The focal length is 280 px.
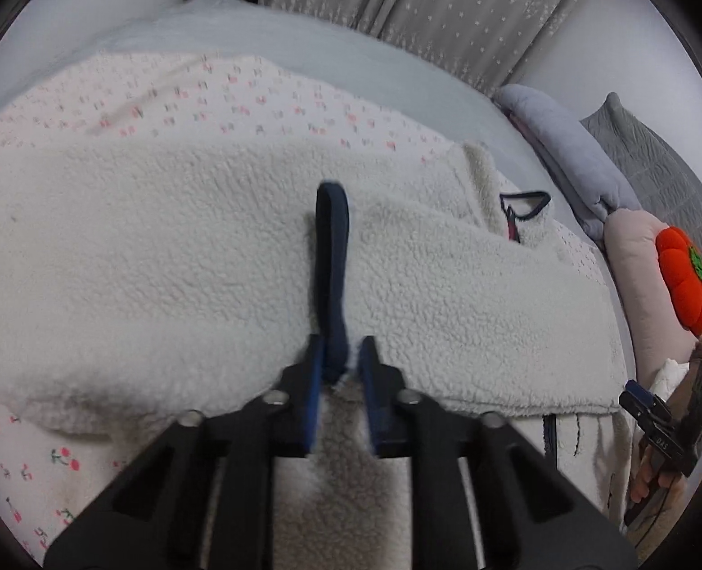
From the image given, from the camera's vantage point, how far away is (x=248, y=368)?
107 millimetres

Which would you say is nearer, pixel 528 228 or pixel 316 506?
pixel 316 506

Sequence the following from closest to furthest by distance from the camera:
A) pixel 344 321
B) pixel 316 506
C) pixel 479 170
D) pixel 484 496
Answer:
pixel 484 496, pixel 316 506, pixel 344 321, pixel 479 170

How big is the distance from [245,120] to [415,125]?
235 mm

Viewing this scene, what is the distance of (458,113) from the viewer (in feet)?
1.602

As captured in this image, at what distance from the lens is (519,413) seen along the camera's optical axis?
0.146 m

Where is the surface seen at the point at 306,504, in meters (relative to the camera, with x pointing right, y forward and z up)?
(-0.018, 0.087, -0.091)

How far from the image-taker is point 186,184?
130 mm

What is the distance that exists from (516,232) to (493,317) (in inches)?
5.89

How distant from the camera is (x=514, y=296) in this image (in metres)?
0.180

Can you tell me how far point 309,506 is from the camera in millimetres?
87

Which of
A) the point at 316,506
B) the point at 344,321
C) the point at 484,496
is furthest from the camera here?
the point at 344,321

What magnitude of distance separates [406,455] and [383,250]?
0.110 metres

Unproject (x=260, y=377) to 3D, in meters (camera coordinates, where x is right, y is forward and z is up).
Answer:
(-0.037, 0.107, -0.039)

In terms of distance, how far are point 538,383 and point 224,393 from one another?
19.1cm

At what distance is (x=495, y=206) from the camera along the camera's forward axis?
242 mm

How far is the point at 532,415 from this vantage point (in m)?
0.156

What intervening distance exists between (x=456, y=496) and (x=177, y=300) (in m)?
0.127

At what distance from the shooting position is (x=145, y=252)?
10.9 centimetres

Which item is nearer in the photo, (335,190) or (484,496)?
(484,496)

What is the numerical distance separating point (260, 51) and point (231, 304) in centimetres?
43.9

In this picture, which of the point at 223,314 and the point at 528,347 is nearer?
the point at 223,314

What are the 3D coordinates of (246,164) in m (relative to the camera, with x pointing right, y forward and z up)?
(-0.061, 0.143, 0.070)
